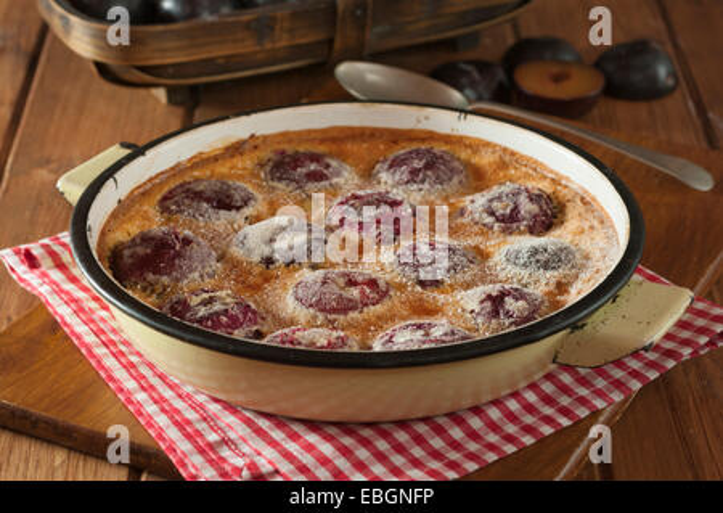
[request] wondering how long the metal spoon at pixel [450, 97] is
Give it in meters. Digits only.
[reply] 0.219
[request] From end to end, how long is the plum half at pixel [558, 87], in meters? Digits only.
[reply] 0.052
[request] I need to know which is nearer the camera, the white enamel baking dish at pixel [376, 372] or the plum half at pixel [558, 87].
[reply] white enamel baking dish
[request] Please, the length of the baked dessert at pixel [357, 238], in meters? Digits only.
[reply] 0.226
